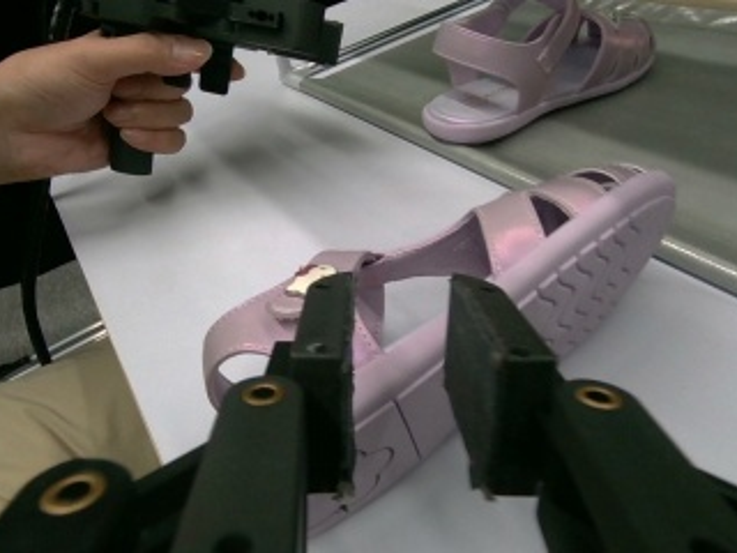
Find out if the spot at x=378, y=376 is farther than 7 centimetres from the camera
yes

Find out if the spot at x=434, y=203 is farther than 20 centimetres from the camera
yes

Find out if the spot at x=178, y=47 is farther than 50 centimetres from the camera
no

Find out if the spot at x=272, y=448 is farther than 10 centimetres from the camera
no

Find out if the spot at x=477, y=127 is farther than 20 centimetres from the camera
yes

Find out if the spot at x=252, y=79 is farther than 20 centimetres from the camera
yes

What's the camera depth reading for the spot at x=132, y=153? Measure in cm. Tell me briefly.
Along the camera's viewing axis, the spot at x=132, y=153 is 29.6 centimetres out.

